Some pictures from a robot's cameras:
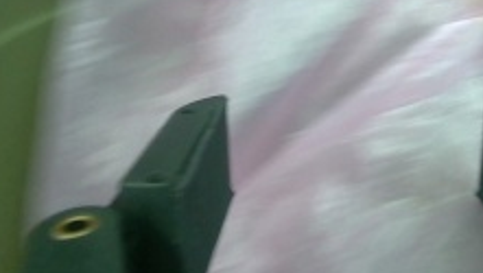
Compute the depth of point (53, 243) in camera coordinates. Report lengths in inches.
2.5 in
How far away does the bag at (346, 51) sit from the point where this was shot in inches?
5.6 in
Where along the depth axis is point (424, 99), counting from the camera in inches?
4.8 in
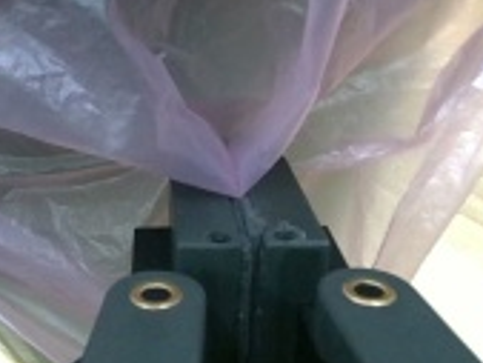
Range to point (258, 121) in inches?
3.9 in
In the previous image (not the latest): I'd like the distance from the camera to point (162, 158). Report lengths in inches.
3.1 in
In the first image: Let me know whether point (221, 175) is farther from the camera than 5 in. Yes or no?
no
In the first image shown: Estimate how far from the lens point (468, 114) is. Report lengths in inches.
4.5 in
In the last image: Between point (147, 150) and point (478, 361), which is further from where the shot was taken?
point (147, 150)
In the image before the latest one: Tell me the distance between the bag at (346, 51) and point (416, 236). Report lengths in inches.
2.4 in
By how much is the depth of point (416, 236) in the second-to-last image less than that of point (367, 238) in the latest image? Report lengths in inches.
2.3 in
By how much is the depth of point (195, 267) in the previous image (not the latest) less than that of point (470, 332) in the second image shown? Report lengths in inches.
6.7 in
